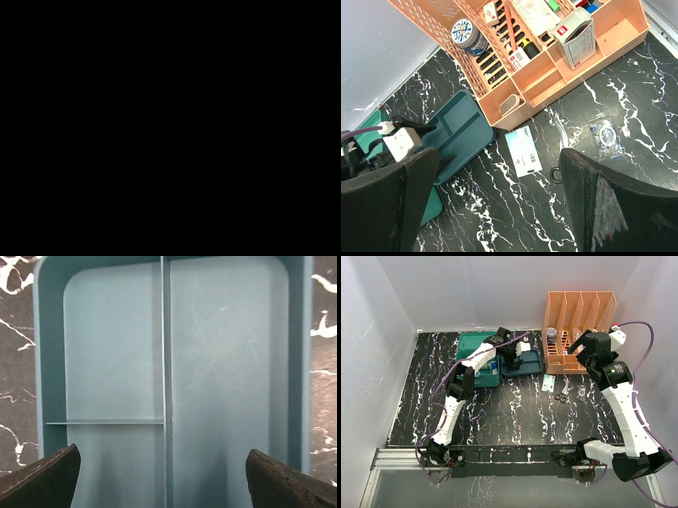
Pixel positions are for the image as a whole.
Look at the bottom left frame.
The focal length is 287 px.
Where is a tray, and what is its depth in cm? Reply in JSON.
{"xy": [228, 354], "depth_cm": 17.8}
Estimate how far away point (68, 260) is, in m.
0.18
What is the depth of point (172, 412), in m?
0.19
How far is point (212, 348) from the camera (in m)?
0.18
